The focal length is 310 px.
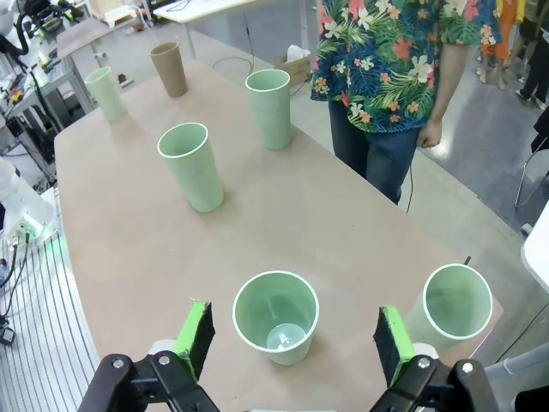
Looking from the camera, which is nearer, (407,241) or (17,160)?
(407,241)

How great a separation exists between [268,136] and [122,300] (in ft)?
1.45

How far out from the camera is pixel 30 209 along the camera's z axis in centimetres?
74.9

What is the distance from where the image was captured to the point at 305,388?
0.39 meters

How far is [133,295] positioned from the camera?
505mm

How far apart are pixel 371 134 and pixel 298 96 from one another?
1.68 m

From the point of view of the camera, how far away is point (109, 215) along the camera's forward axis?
624 millimetres

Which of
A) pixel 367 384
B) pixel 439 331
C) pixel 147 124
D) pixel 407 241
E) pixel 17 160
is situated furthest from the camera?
pixel 17 160

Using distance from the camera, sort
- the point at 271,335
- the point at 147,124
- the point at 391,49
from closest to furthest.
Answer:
the point at 271,335 < the point at 391,49 < the point at 147,124

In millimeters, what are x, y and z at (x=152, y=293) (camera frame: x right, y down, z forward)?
(-216, 137, 504)

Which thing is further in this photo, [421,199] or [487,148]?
[487,148]

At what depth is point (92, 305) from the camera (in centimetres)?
49.8

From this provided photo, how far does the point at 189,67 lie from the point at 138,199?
0.61 metres

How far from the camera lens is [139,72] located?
3073mm

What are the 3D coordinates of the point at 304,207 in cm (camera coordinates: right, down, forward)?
(5.4, -1.6, 57.5)

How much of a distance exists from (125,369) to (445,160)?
6.944ft

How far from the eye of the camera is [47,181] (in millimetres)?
2027

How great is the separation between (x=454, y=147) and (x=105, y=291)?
2.16m

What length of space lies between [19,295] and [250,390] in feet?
2.57

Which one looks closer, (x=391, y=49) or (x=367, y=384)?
(x=367, y=384)

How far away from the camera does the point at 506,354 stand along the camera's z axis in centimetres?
103.1

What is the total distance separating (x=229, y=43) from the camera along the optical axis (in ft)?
10.59

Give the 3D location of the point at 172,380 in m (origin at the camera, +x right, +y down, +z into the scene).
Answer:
(-0.030, 0.049, 0.080)
